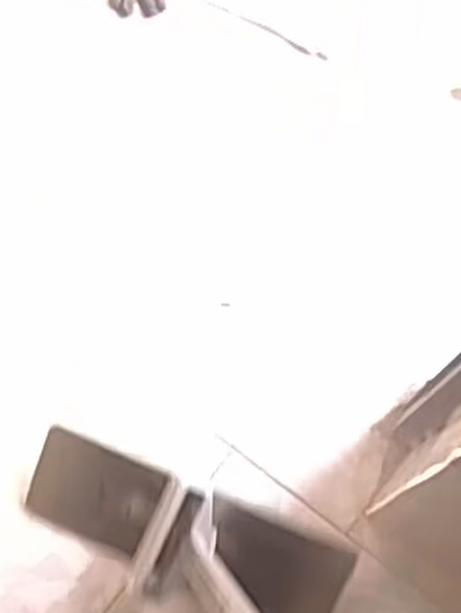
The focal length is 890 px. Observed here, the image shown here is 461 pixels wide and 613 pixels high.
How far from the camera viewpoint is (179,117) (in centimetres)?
150.8

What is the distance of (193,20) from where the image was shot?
1559mm

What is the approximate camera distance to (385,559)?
1209 millimetres

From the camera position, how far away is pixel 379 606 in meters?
1.189

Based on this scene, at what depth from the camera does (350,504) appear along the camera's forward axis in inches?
49.06

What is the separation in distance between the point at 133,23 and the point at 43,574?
36.23 inches

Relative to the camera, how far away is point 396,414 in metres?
1.267

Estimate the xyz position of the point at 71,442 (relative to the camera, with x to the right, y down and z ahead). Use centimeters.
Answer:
(-21.1, 18.1, 115.1)

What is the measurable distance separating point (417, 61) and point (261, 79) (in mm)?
259

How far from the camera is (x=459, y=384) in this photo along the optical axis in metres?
1.052

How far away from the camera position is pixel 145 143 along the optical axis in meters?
1.477

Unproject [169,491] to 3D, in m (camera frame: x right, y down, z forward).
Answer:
(-0.078, 0.236, 1.109)

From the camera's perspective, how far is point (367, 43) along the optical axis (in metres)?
1.540

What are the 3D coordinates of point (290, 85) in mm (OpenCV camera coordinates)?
(98, -364, 1536)

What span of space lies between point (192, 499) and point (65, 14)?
87.0 cm

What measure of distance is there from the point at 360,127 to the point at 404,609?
0.774 meters

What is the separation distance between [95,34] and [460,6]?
0.596 m

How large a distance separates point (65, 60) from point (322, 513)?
0.833 metres
